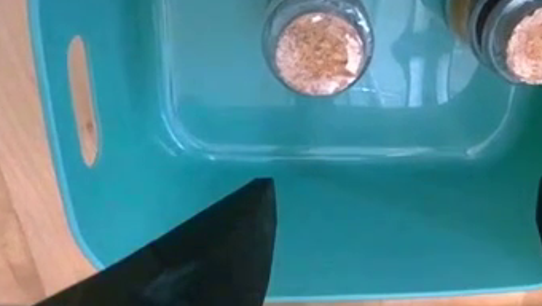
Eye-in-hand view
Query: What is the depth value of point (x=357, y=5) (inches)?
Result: 6.8
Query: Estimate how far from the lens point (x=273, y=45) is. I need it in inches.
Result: 6.7
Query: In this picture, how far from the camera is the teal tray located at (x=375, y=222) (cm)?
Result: 23.5
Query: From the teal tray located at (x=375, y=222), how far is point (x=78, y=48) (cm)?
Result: 14.0
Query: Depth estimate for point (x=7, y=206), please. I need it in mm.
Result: 290
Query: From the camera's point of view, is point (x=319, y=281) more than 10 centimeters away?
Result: Yes.
